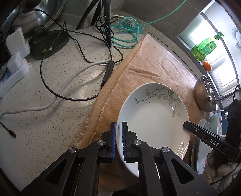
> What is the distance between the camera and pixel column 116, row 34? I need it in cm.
29.0
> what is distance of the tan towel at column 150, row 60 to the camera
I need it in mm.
230
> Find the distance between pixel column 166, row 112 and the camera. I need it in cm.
18.5
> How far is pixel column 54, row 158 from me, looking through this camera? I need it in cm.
11.3
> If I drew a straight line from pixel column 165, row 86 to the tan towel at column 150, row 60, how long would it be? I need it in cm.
10.2
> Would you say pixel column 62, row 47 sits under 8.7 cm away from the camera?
No
